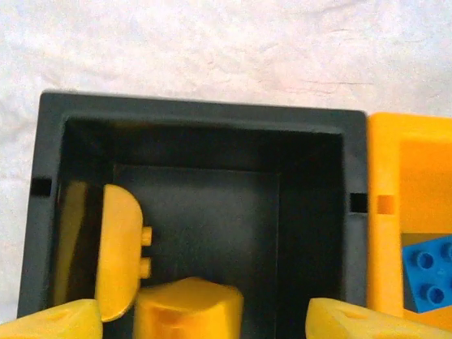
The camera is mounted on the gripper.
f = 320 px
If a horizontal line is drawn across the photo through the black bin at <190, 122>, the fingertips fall below it.
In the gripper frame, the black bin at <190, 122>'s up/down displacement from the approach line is 4.6 cm up.
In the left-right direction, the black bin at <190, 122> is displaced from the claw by 0.4 cm left.
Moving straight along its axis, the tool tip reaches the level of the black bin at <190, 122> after 4.7 cm.
